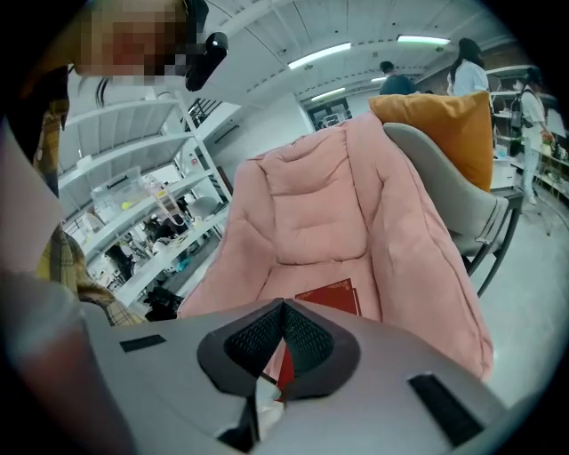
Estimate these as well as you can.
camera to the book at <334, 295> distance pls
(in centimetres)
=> 29.7 centimetres
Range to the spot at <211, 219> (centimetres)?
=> 115.8 centimetres
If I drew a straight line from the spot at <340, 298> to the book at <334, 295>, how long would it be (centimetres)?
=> 1.7 centimetres
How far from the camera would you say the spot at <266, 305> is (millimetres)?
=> 98 millimetres
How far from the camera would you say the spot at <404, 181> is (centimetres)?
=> 23.2 centimetres
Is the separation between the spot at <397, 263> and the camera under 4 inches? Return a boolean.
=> false
